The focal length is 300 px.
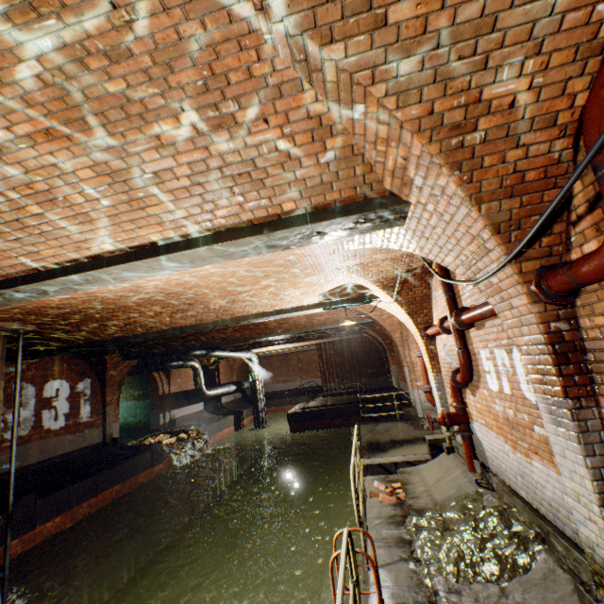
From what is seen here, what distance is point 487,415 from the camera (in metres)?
4.88

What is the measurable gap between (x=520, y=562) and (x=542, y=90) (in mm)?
4654

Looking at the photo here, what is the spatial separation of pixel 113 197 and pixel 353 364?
20815 mm

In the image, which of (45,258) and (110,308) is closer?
(45,258)

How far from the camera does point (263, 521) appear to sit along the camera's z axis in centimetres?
1673

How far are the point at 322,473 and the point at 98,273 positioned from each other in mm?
19375

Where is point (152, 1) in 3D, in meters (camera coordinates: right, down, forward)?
(-0.78, -1.56, 1.57)

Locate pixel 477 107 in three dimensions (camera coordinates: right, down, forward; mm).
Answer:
(1221, -1359, 2105)

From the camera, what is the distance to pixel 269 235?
3.37 m

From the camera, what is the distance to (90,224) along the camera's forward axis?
315 centimetres

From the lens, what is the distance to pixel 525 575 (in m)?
3.29

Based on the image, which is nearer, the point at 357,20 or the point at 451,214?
the point at 357,20

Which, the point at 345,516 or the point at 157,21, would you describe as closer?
the point at 157,21

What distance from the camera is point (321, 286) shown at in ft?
23.9

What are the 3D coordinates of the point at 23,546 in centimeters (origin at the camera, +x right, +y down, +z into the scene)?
(-788, 692, 853)

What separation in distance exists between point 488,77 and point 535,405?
332 centimetres

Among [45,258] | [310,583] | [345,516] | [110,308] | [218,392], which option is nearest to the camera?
[45,258]

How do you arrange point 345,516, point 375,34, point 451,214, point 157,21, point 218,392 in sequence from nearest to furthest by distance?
point 157,21
point 375,34
point 451,214
point 345,516
point 218,392

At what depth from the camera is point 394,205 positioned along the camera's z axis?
310 centimetres

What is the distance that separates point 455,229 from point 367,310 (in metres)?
8.69

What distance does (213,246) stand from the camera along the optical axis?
346 centimetres

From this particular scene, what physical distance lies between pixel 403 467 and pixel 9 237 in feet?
27.5

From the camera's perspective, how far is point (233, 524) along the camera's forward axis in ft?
54.3
